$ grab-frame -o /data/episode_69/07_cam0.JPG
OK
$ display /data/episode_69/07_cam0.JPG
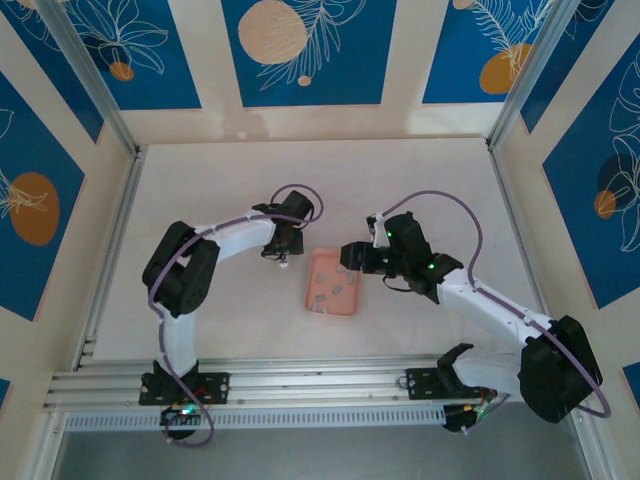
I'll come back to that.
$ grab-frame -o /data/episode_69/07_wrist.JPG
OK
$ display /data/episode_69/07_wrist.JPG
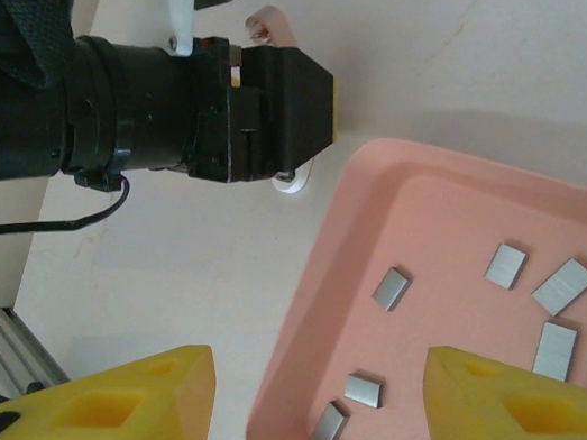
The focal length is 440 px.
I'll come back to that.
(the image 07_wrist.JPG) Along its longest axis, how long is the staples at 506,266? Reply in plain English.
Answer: Looks like 1.8 cm.
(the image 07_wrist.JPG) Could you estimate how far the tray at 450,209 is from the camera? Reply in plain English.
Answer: Maybe 22.3 cm.
